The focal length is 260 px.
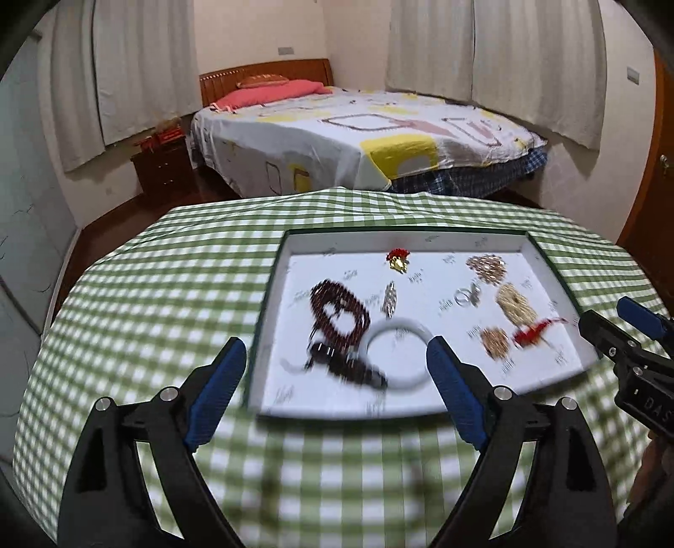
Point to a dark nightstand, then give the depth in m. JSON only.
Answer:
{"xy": [164, 168], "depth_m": 1.552}

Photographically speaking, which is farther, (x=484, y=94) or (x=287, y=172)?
(x=484, y=94)

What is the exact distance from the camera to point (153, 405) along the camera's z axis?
0.06 metres

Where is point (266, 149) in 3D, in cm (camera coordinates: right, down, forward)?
(-23.0, -39.4, 74.8)

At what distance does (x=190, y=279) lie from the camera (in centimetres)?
30.0

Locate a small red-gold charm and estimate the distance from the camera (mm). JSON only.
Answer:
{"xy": [398, 258], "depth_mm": 300}

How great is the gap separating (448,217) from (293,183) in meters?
0.45

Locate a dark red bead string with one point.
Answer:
(320, 295)

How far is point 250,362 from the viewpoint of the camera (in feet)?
0.60

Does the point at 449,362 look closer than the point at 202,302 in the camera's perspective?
Yes

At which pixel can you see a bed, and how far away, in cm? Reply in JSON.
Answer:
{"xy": [358, 139], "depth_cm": 49.4}

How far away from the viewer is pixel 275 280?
0.849 feet

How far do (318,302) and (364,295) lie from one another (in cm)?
4.8

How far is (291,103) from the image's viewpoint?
1.33 m

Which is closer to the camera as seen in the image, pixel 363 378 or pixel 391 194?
pixel 363 378

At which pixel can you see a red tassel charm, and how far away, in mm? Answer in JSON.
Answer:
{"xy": [531, 333], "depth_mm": 202}

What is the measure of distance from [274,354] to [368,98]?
5.136 feet

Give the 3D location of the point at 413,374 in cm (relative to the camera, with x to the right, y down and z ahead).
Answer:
(6.3, 8.5, 19.9)

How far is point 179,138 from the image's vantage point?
1.50 metres

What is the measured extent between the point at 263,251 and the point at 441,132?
60.4cm

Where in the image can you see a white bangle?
(415, 326)

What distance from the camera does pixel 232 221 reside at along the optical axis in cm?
38.2

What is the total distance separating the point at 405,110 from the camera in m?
0.91
